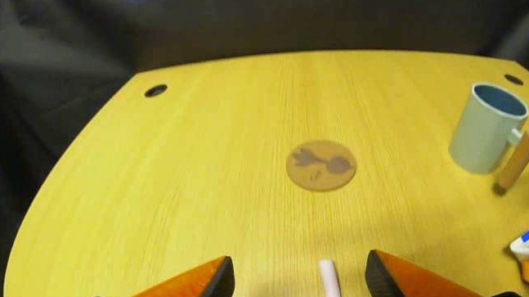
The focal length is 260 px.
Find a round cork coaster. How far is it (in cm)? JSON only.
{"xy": [320, 160], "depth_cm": 27.6}
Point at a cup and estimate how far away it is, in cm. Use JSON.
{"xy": [495, 115], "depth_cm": 18.8}
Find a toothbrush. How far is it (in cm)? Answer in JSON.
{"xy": [327, 271], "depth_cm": 17.9}
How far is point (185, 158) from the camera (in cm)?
31.0
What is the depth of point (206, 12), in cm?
47.4
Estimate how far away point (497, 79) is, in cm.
43.7
